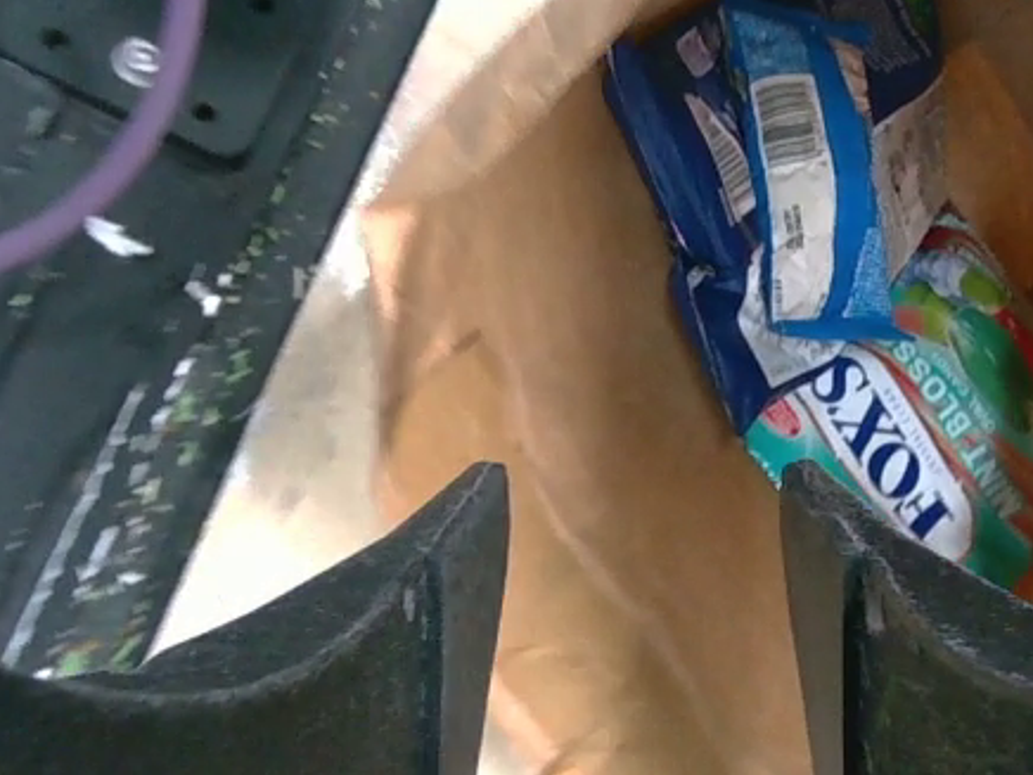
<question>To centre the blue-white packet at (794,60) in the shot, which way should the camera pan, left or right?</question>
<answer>right</answer>
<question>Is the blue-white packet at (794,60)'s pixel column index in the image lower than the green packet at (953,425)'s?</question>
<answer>yes</answer>
